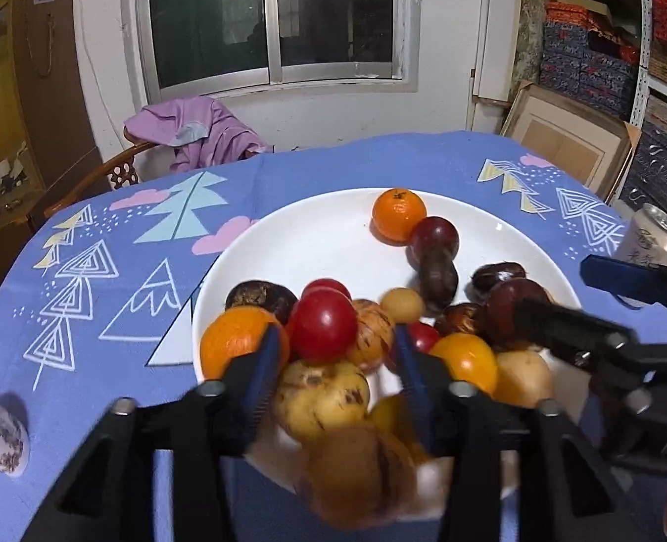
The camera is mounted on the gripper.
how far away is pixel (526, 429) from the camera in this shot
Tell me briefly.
About 6.2cm from the camera.
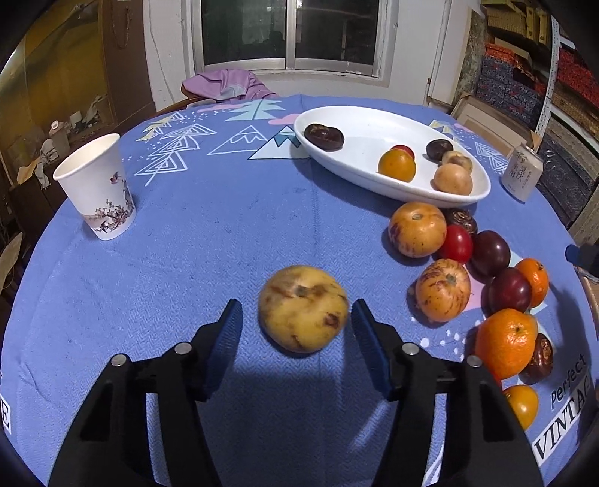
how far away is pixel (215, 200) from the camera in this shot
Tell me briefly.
About 20.2cm from the camera.
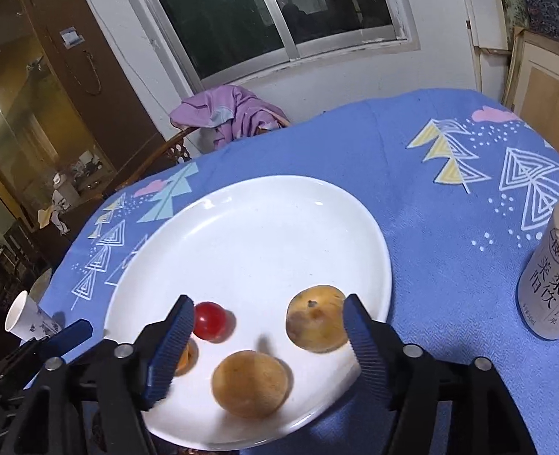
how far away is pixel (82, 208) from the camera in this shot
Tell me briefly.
About 96.4cm from the camera.
